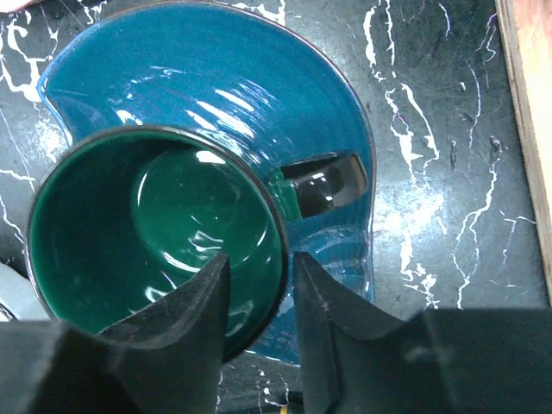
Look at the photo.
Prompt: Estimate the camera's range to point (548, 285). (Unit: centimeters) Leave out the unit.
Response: 21.4

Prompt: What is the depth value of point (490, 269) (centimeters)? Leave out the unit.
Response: 21.6

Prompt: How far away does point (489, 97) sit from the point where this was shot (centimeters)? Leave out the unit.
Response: 19.6

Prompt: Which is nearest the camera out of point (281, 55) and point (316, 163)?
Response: point (316, 163)

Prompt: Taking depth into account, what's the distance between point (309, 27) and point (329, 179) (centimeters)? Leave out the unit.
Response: 10.5

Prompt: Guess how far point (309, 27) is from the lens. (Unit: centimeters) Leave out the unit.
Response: 19.1

